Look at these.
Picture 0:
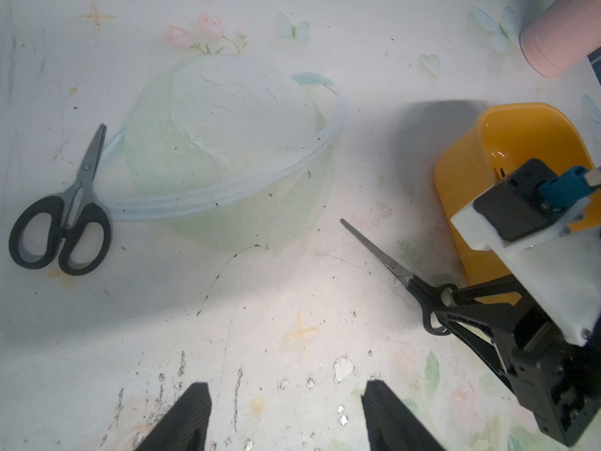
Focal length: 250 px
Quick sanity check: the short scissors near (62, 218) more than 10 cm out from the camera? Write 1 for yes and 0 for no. 1
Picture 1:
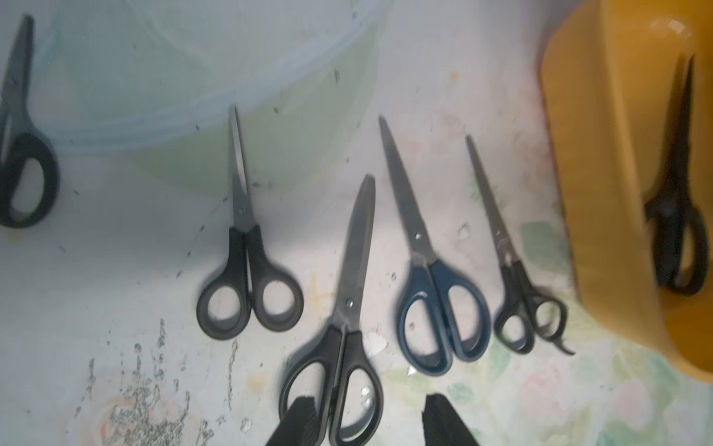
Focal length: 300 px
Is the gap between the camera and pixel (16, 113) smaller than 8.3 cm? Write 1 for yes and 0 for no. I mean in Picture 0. 0
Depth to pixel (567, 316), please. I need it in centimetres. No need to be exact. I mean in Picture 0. The camera is 14 cm from pixel (567, 316).
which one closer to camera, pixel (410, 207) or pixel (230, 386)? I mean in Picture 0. That would be pixel (230, 386).
